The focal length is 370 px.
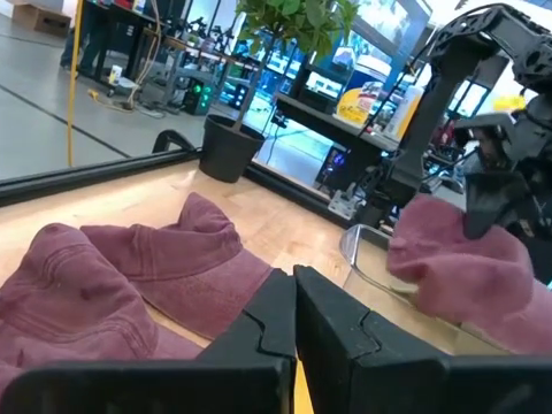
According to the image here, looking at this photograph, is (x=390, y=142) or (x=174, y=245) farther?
(x=390, y=142)

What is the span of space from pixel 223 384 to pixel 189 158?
0.730m

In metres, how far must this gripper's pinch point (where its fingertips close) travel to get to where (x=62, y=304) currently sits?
0.208

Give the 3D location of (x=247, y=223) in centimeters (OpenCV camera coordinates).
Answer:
(-4.6, 2.7, 59.5)

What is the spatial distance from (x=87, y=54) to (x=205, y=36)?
1469mm

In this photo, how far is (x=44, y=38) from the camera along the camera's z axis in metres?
5.252

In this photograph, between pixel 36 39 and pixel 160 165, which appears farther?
pixel 36 39

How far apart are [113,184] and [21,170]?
81.62 inches

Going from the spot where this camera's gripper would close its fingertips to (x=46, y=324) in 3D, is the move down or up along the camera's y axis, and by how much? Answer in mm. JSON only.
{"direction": "down", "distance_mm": 59}

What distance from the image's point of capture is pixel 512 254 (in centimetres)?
36.6

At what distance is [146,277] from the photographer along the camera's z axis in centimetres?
33.8

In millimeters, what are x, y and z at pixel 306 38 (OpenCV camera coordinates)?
(51, -286, 637)

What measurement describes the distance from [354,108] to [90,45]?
171.90 inches

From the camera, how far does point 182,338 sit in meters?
0.264

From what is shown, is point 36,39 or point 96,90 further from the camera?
point 36,39

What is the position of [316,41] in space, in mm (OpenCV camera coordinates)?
(70, -285, 649)

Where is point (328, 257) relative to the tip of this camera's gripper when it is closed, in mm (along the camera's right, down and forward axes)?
(80, 61, 497)

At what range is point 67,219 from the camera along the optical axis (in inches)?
15.77

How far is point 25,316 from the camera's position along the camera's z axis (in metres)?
0.240

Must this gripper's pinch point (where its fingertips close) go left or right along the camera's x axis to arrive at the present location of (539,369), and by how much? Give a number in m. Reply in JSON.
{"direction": "right", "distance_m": 0.021}

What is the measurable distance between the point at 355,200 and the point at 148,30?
4614 mm

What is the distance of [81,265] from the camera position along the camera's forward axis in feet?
0.832

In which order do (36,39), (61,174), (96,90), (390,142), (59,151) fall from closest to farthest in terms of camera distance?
(61,174), (390,142), (59,151), (96,90), (36,39)

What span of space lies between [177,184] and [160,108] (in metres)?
4.649

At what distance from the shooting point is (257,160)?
870 millimetres

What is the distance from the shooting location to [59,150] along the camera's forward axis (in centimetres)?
257.4

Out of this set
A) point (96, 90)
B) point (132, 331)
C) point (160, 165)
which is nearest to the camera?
point (132, 331)
